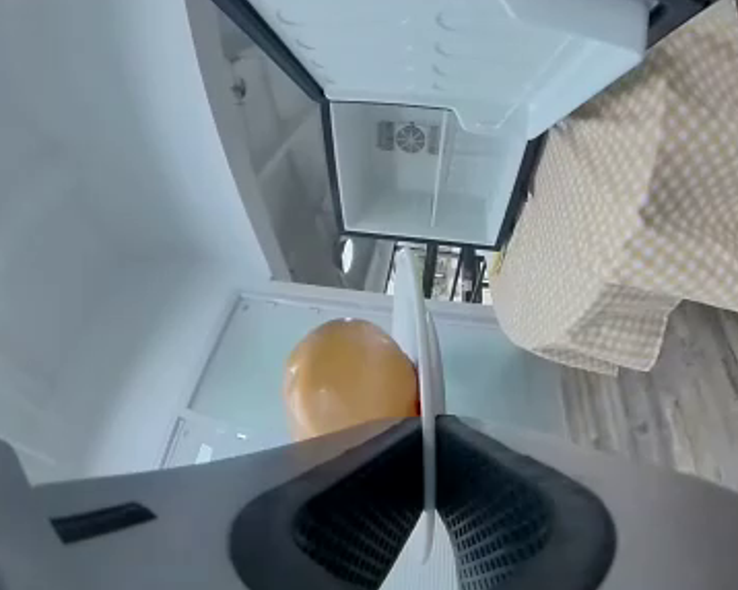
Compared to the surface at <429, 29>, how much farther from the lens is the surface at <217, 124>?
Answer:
1.25 meters
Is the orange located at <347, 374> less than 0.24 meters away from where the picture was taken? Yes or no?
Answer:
yes
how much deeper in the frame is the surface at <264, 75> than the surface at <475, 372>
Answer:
1.02 meters
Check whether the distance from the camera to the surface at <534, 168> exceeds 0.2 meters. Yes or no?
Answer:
yes
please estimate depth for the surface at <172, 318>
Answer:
2.40 meters
